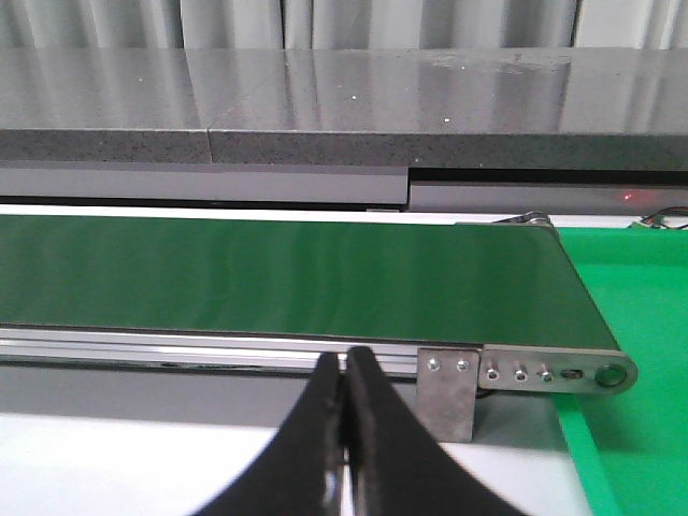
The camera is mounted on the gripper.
Give me the range from the camera to point <140, 370>. Use m. Tell me briefly.
The camera sees point <140, 370> at a depth of 0.361 m.
Given 0.71 m, is the bright green mat @ <634, 323> nearer the camera than that? Yes or no?
yes
Quick sanity check: point <140, 411> more than 0.2 m out from the camera? Yes or no?
yes
Can you tell how far point <442, 240> is from the camera, in m? Tell me briefly.
The z-distance from the camera to point <442, 240> is 0.399 m.
Now determine: point <262, 258> or point <68, 39>, which is farther from the camera? Tell me briefly.
Of point <262, 258> and point <68, 39>, the one with the larger depth is point <68, 39>.
quick check: point <370, 448> or point <111, 20> closer to cam? Tell me briefly.
Looking at point <370, 448> and point <111, 20>, what sits nearer the lens is point <370, 448>.
Checking: how far is the bright green mat @ <634, 323> from point <442, 240>, in m? Tell me briefly.
The straight-line distance between the bright green mat @ <634, 323> and point <442, 240> is 0.165 m.
How far off is point <140, 411> from point <262, 258>, in m? Tell me briefly.
From point <262, 258> to point <140, 411> it is 0.128 m.
